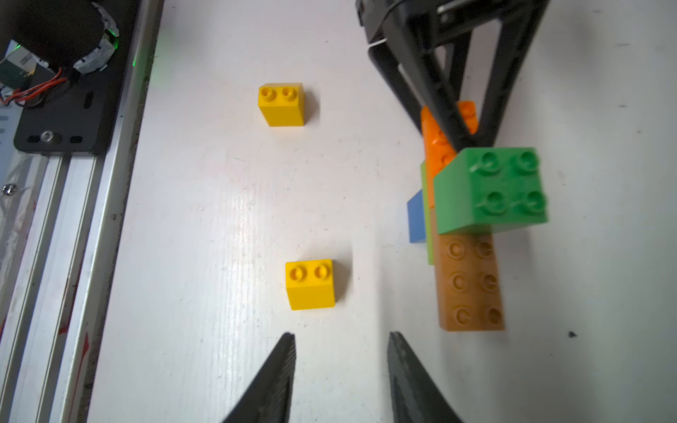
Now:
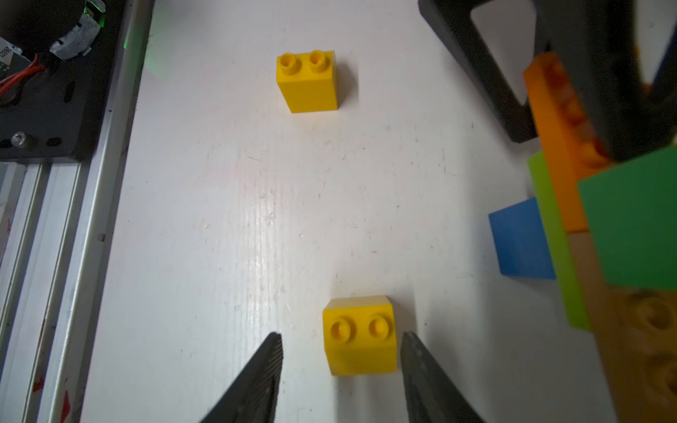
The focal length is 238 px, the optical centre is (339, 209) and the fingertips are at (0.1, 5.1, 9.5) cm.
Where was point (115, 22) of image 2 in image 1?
[126, 44]
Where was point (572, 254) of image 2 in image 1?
[431, 222]
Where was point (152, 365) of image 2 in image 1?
[157, 311]
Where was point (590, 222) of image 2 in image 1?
[437, 203]
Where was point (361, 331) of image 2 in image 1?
[310, 274]
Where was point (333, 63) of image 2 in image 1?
[299, 93]
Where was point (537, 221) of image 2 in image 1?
[422, 204]
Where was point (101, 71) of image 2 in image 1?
[115, 84]
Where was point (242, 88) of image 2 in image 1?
[230, 105]
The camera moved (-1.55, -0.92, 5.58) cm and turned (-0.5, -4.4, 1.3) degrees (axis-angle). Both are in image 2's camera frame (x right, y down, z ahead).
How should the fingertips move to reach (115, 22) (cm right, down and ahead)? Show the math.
Same point in image 1: (126, 44)
Lens distortion: small
With the camera's turn undone = (126, 44) rotated by (0.5, 4.4, -1.3) degrees = (152, 56)
Shift in x = 152 − 115 = 37 px
Pixels from centre = 152 − 339 = -187 px
Depth = (focal length × move right − pixels from centre × move ahead) ÷ shift = (238 × (-1.55) − (-187) × 5.58) ÷ 37 = (-368.9 − (-1043.46)) ÷ 37 = 674.56 ÷ 37 = 18.2 cm
Right of the camera ≈ -17.2 cm
Down from the camera ≈ -13.4 cm
From the fingertips = (right, down, depth) − fingertips = (-17.2, -13.4, 18.2) − (0.1, 5.1, 9.5) = (-17.3, -18.5, 8.7) cm
Would closing now pinch that exact spot? no
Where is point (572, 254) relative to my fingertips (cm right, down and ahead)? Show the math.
Same point in image 1: (431, 222)
Lens distortion: small
With the camera's turn undone = (431, 222) rotated by (0.5, 4.4, -1.3) degrees = (453, 218)
Shift in x = 453 − 572 = -119 px
Pixels from centre = 453 − 339 = 114 px
Depth = (focal length × move right − pixels from centre × move ahead) ÷ shift = (238 × (-1.55) − 114 × 5.58) ÷ (-119) = (-368.9 − 636.12) ÷ (-119) = -1005.02 ÷ (-119) = 8.4 cm
Right of the camera = (x − centre x) × depth ÷ focal length = (572 − 339) × 8.4 ÷ 238 = 8.2 cm
Down from the camera = (y − centre y) × depth ÷ focal length = (254 − 209) × 8.4 ÷ 238 = 1.6 cm
From the fingertips = (right, down, depth) − fingertips = (8.2, 1.6, 8.4) − (0.1, 5.1, 9.5) = (8.1, -3.5, -1.1) cm
Would closing now pinch that exact spot? no
